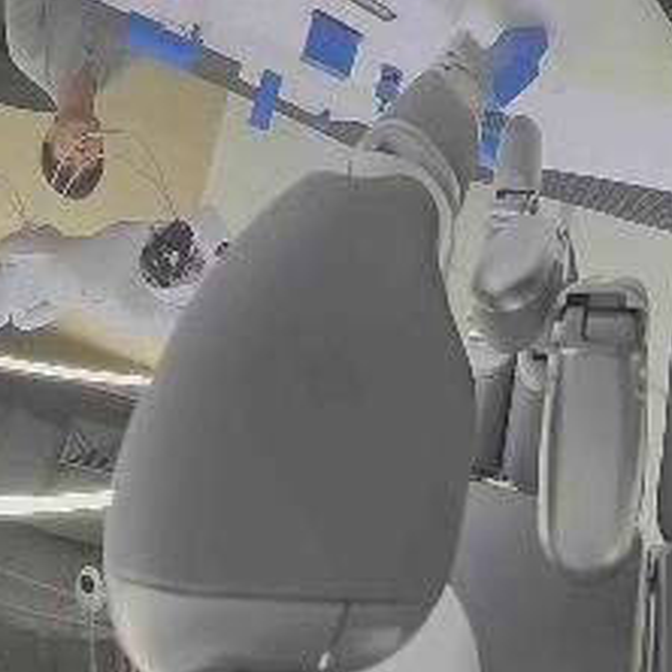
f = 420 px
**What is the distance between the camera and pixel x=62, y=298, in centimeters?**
52.7 cm.

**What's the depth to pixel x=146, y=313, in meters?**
It's 0.458 m away.

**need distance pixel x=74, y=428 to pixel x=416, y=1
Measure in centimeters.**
Straight line: 349.8 cm.

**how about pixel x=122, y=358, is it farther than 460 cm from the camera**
nope

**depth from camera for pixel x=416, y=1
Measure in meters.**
Close to 0.105 m.

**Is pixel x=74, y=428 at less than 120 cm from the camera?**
nope

